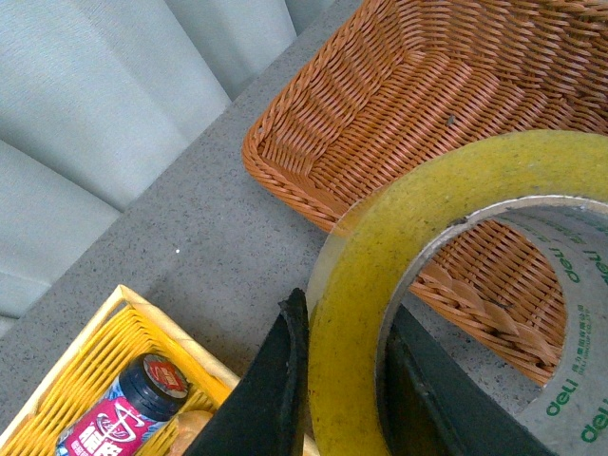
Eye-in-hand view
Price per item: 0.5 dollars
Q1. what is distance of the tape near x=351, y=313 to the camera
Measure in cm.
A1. The depth is 7.9 centimeters.

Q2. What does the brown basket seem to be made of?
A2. It seems to be made of woven wicker.

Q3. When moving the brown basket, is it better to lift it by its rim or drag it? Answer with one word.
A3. Lift

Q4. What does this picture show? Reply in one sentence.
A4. A dark gripper holds a yellow ring that looks like a roll of tape above a grey surface, with a brown woven basket and a yellow container of items nearby.

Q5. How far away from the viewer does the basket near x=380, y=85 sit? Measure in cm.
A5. It's 34.9 centimeters away.

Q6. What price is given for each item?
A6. 0.5 dollars

